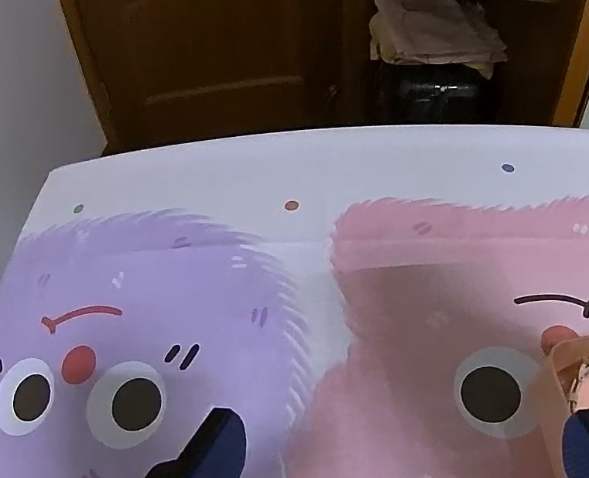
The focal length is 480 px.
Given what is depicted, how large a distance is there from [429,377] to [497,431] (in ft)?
0.193

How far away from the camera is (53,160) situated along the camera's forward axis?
1.285m

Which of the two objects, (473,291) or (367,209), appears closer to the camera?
(473,291)

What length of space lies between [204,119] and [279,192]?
1269 mm

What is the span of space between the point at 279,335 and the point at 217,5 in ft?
4.145

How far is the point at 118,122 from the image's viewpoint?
1.606 m

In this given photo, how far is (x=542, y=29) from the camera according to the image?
79.7 cm

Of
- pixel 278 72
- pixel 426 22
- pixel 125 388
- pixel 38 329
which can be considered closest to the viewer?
pixel 125 388

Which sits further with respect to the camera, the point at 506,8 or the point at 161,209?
the point at 506,8

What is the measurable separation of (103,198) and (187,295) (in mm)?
179

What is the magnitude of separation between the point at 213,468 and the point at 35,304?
374mm

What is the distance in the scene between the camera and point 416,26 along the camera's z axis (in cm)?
106.9

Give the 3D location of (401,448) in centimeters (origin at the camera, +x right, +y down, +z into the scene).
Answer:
(6.3, 13.0, 26.9)

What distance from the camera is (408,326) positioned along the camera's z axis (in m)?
0.329

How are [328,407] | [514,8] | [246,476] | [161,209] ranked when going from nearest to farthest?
[246,476] < [328,407] < [161,209] < [514,8]

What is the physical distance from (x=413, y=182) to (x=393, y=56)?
2.420 feet

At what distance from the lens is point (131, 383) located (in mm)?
327

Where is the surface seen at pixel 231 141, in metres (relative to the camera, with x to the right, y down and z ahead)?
(-0.070, -0.104, 0.505)

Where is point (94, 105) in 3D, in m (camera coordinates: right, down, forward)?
(-0.708, -0.467, 1.516)

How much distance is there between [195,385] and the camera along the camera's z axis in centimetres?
31.9

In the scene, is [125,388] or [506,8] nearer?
[125,388]

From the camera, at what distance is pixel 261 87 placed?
153.0 cm

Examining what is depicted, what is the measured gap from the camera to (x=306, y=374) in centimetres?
31.5
